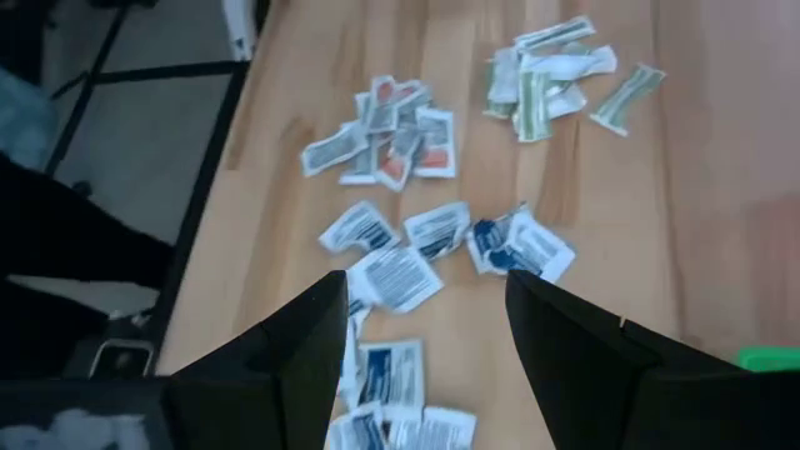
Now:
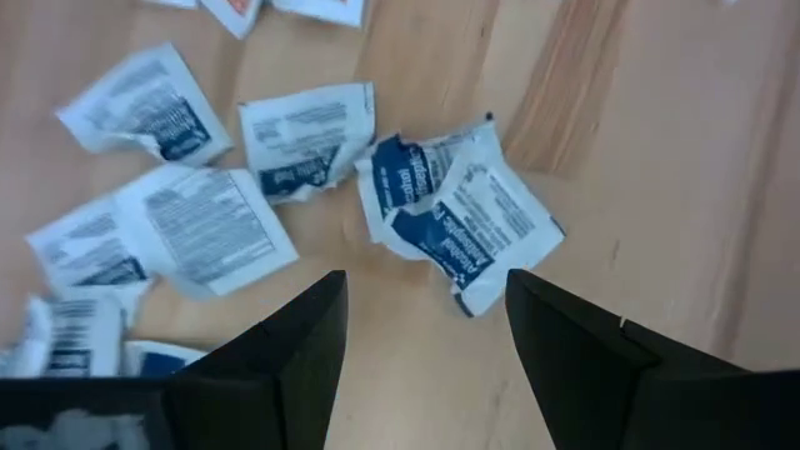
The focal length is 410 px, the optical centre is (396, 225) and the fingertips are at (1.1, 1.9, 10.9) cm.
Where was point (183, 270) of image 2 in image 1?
[386, 301]
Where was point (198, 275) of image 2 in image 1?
[394, 303]
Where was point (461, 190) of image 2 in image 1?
[518, 238]
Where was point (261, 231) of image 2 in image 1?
[423, 275]
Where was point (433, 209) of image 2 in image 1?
[506, 249]
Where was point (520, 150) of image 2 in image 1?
[543, 216]
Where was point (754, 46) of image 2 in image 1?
[646, 153]
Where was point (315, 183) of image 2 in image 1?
[447, 247]
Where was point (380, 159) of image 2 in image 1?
[476, 231]
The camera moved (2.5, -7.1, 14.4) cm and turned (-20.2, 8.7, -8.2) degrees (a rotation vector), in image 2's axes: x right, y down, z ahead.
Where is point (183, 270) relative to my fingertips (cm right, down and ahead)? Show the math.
Match in image 1: (386, 301)
Lens distortion: small
Without the rotation = (386, 301) rotated by (20.2, -8.7, 8.2) degrees = (322, 148)
Parallax in x = 322 - 183 = 139 px
Pixels from centre = 322 - 396 = -74 px
Depth = (focal length * move right - pixels from centre * move ahead) / parallax = (410 * 2.5 - (-74) * 14.4) / 139 = (1025 - (-1065.6)) / 139 = 2090.6 / 139 = 15.0 cm
Right of the camera = (x - centre x) * depth / focal length = (183 - 396) * 15.0 / 410 = -7.8 cm
Down from the camera = (y - centre y) * depth / focal length = (270 - 225) * 15.0 / 410 = 1.6 cm
Offset = (right, down, depth) - fingertips = (-7.8, 1.6, 15.0) - (1.1, 1.9, 10.9) = (-8.9, -0.3, 4.1) cm
Would closing now pinch that exact spot? no
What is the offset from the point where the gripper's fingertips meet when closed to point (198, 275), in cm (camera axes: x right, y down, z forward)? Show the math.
Match in image 1: (394, 303)
Lens distortion: small
Without the rotation = (394, 303) rotated by (20.2, -8.7, 8.2) degrees = (330, 152)
Parallax in x = 330 - 198 = 132 px
Pixels from centre = 330 - 396 = -66 px
Depth = (focal length * move right - pixels from centre * move ahead) / parallax = (410 * 2.5 - (-66) * 14.4) / 132 = (1025 - (-950.4)) / 132 = 1975.4 / 132 = 15.0 cm
Right of the camera = (x - centre x) * depth / focal length = (198 - 396) * 15.0 / 410 = -7.2 cm
Down from the camera = (y - centre y) * depth / focal length = (275 - 225) * 15.0 / 410 = 1.8 cm
Offset = (right, down, depth) - fingertips = (-7.2, 1.8, 15.0) - (1.1, 1.9, 10.9) = (-8.3, -0.1, 4.1) cm
Would closing now pinch that exact spot? no
